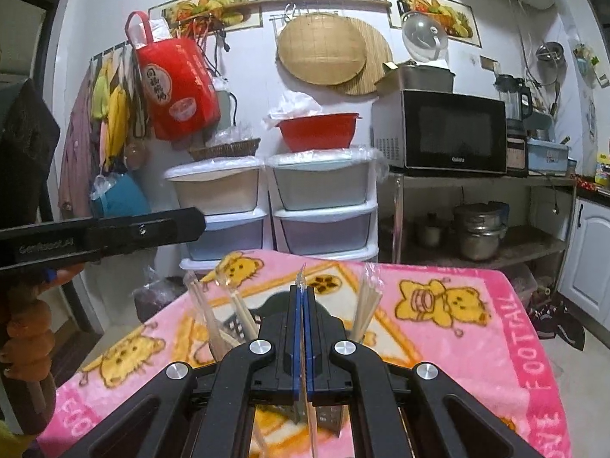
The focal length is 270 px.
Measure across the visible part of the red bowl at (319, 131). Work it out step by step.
Physical size ≈ 24.1 cm
Edge pixels: (282, 135), (355, 129)
Size in pixels = sqrt((355 - 282)^2 + (135 - 129)^2) = 73 px
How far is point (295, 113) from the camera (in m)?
0.836
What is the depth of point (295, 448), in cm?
23.7
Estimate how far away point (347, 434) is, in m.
0.252
